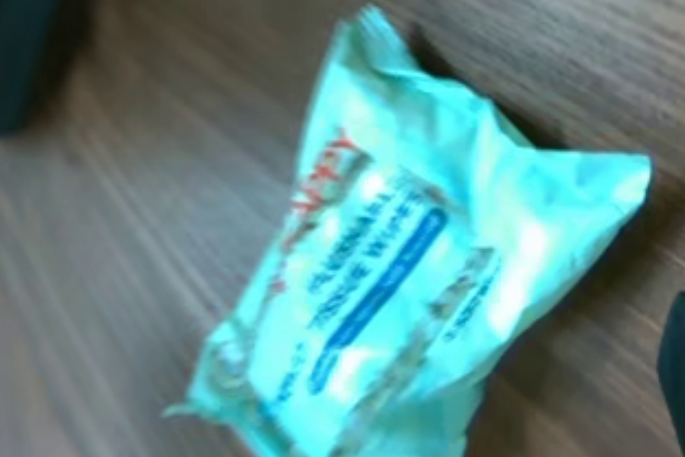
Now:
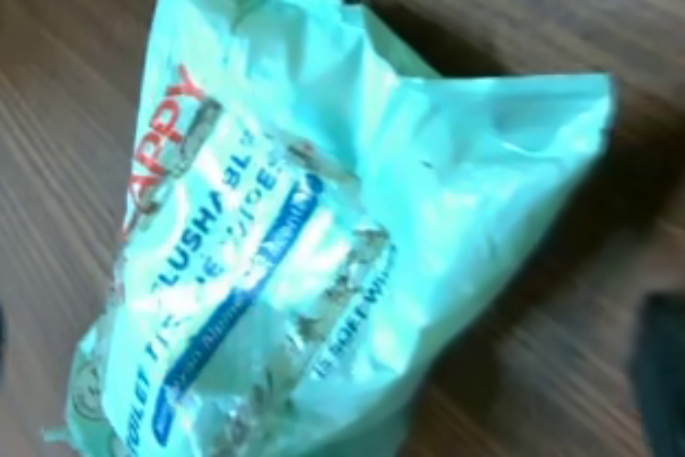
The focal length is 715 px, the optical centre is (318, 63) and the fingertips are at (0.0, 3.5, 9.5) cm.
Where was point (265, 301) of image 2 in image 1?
[403, 292]
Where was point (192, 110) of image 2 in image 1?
[349, 159]
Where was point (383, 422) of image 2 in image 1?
[479, 383]
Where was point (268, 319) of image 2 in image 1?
[406, 304]
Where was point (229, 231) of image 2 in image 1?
[373, 245]
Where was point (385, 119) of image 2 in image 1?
[496, 174]
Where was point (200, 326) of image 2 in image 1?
[350, 309]
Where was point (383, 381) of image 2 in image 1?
[491, 345]
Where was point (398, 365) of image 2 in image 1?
[503, 335]
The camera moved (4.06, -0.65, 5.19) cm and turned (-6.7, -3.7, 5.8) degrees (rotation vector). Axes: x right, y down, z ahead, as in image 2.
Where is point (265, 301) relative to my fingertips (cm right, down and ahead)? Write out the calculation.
In image 1: (403, 292)
Lens distortion: small
With the camera's turn undone = (403, 292) rotated by (6.7, 3.7, -5.8) degrees = (465, 193)
Disparity in x = 465 - 265 = 200 px
Pixels from centre = 465 - 318 = 147 px
Depth = (focal length × move right - pixels from centre × move ahead) / disparity = (715 × 4.06 - 147 × 5.19) / 200 = (2902.9 - 762.93) / 200 = 2139.97 / 200 = 10.7 cm
Right of the camera = (x - centre x) × depth / focal length = (265 - 318) × 10.7 / 715 = -0.8 cm
Down from the camera = (y - centre y) × depth / focal length = (301 - 63) × 10.7 / 715 = 3.6 cm
Offset = (right, down, depth) - fingertips = (-0.8, 3.6, 10.7) - (0.0, 3.5, 9.5) = (-0.8, 0.1, 1.2) cm
If I closed now, would that point be between the fingertips? maybe
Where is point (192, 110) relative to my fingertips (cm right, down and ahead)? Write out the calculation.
In image 1: (349, 159)
Lens distortion: small
With the camera's turn undone = (349, 159) rotated by (6.7, 3.7, -5.8) degrees = (400, 69)
Disparity in x = 400 - 192 = 208 px
Pixels from centre = 400 - 318 = 82 px
Depth = (focal length × move right - pixels from centre × move ahead) / disparity = (715 × 4.06 - 82 × 5.19) / 208 = (2902.9 - 425.58) / 208 = 2477.32 / 208 = 11.9 cm
Right of the camera = (x - centre x) × depth / focal length = (192 - 318) × 11.9 / 715 = -2.1 cm
Down from the camera = (y - centre y) × depth / focal length = (110 - 63) × 11.9 / 715 = 0.8 cm
Offset = (right, down, depth) - fingertips = (-2.1, 0.8, 11.9) - (0.0, 3.5, 9.5) = (-2.1, -2.7, 2.4) cm
If I closed now, would that point be between the fingertips? no
